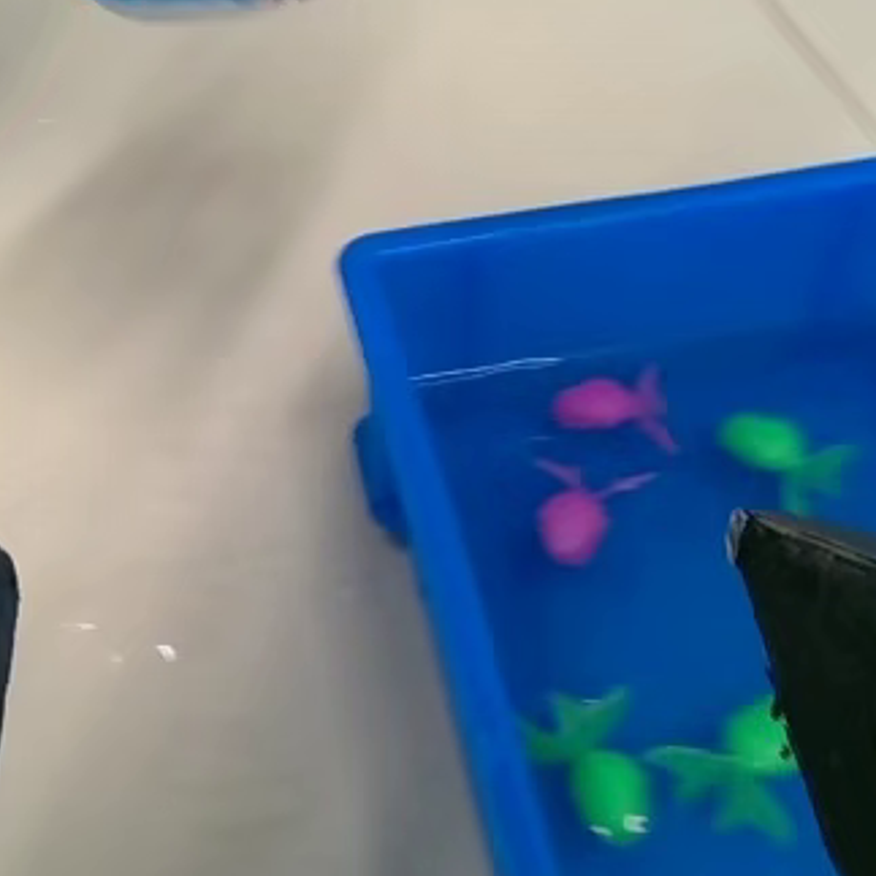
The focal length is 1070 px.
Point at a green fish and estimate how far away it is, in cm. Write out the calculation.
Pixel: (763, 440)
Edges: (719, 436), (838, 487)
Size in the image = √((838 - 719)² + (487 - 436)²) = 129 px
Actual size ≈ 3.7 cm
Distance = focal length · actual size / size in the image = 1070 · 3.7 / 129 = 30.7 cm
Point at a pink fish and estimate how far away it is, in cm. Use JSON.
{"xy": [600, 405], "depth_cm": 32.8}
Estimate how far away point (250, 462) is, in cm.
35.7
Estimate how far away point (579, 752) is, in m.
0.27
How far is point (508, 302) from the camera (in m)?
0.32
